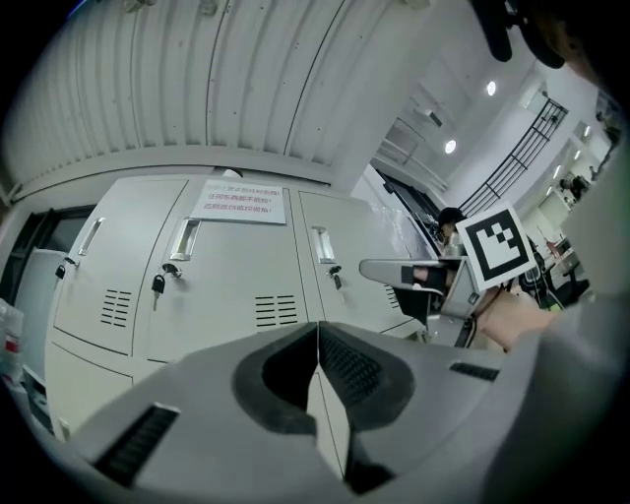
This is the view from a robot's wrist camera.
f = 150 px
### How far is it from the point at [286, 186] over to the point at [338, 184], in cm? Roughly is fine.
It comes to 117 cm.

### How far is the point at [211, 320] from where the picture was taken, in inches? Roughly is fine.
Depth: 7 in.

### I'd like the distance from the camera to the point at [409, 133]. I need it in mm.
The depth is 3156 mm.

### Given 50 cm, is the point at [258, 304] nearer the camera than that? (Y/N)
Y

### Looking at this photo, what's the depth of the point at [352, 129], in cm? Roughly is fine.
108 cm.

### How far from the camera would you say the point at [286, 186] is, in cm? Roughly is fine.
It's about 43 cm away.

